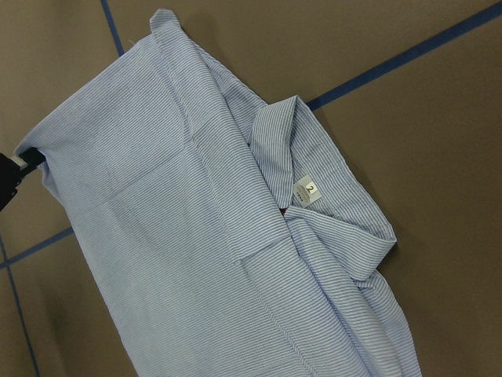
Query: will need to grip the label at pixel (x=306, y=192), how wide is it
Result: Just about 2 centimeters.
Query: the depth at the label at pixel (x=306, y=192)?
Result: I'd say 34 centimeters.
